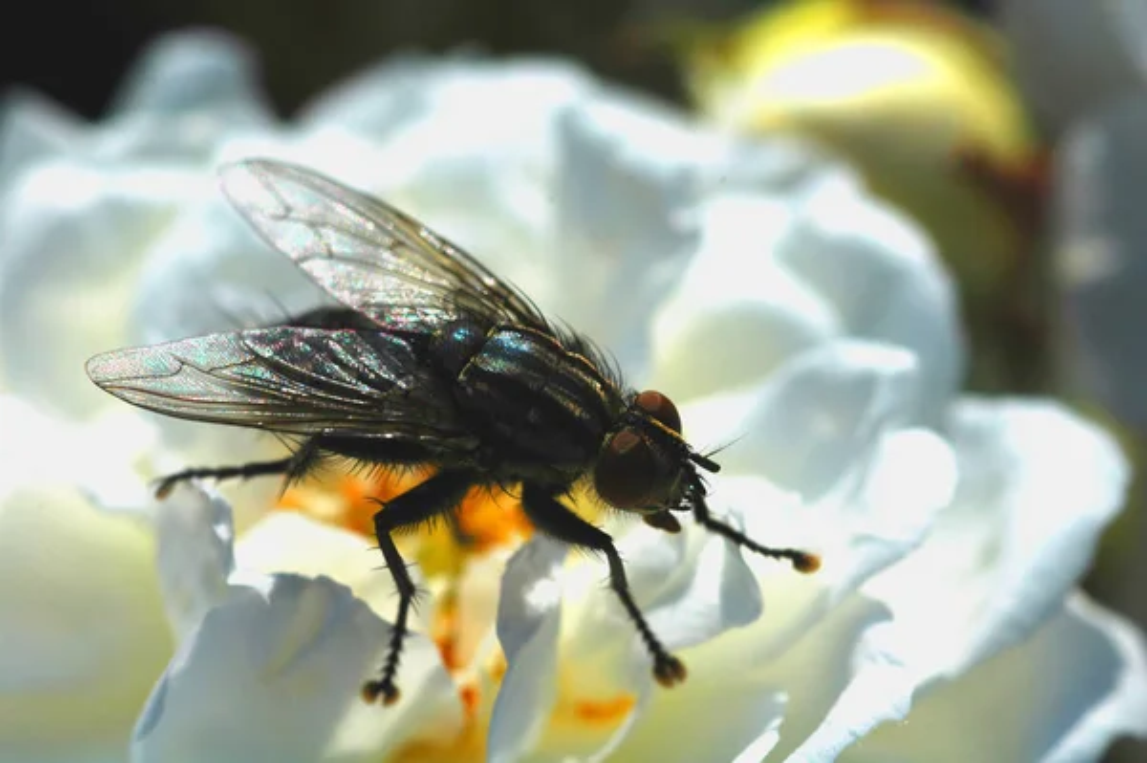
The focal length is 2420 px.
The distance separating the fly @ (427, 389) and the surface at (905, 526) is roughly 1 centimeter.
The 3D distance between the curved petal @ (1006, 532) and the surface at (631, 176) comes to 1 centimeter.
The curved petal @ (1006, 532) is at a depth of 5 centimeters.
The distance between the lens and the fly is 5 centimeters.
